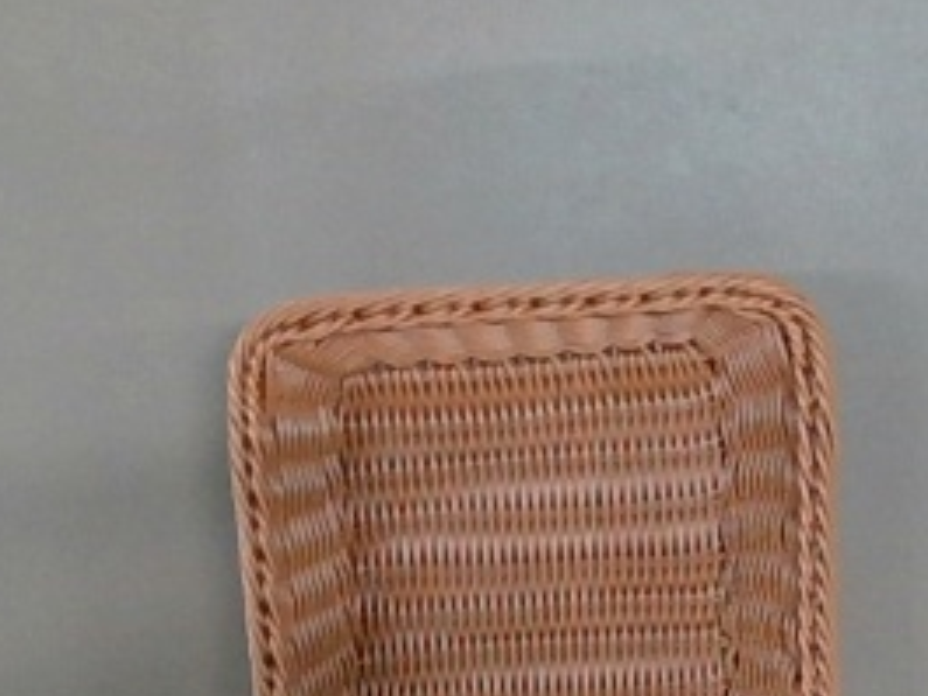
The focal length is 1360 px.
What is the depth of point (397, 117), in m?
0.591
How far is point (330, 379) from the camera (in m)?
0.598
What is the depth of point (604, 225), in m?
0.599
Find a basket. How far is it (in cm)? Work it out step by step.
Pixel: (541, 508)
Edges: (258, 689), (832, 658)
Apparent size = √((832 - 258)² + (689 - 658)²) = 575 px
Real size ≈ 24.4 cm
Depth = focal length × real size / apparent size = 1360 × 24.4 / 575 = 57.7 cm
